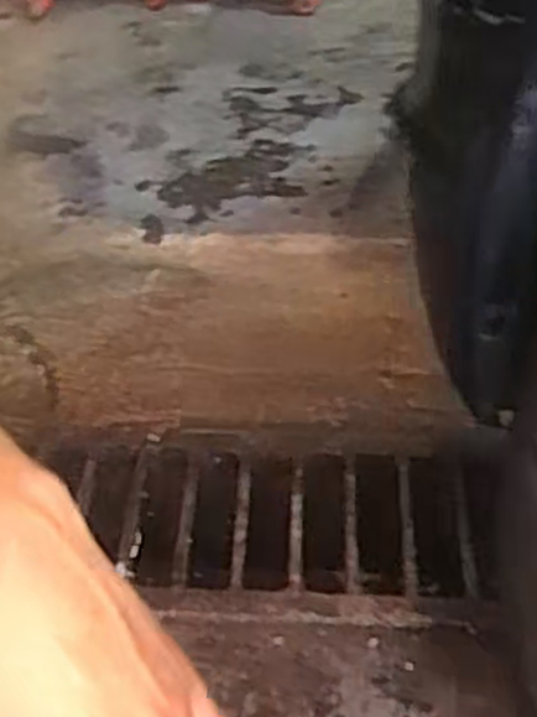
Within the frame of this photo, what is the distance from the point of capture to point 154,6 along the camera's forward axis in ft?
5.579

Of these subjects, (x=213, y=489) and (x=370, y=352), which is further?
(x=370, y=352)

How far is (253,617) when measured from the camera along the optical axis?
80.9 cm

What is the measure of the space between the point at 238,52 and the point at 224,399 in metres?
0.759

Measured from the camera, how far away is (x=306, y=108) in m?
1.420

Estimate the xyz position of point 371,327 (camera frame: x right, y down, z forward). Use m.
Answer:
(0.114, -0.035, 1.077)

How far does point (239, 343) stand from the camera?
105.7 centimetres

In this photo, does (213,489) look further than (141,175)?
No

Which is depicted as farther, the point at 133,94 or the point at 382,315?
the point at 133,94

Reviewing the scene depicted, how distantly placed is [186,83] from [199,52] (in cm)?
10.1

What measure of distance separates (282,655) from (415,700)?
0.349 ft

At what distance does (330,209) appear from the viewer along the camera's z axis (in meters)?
1.226

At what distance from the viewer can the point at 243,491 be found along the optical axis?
3.021 feet

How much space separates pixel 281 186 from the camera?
4.181 feet

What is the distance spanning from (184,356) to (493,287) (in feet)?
1.756

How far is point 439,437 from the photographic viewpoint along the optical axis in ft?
3.104

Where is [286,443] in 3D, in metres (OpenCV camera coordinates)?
(0.017, 0.083, 0.961)

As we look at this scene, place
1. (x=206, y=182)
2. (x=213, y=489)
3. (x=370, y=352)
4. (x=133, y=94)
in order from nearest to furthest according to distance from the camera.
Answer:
1. (x=213, y=489)
2. (x=370, y=352)
3. (x=206, y=182)
4. (x=133, y=94)

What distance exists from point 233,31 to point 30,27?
0.358 m

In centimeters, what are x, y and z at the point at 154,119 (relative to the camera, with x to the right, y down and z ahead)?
(-17.0, -35.4, 140.4)

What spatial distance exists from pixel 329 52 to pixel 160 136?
0.376 m

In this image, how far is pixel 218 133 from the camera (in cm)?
137.1

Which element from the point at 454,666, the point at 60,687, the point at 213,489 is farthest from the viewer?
the point at 213,489
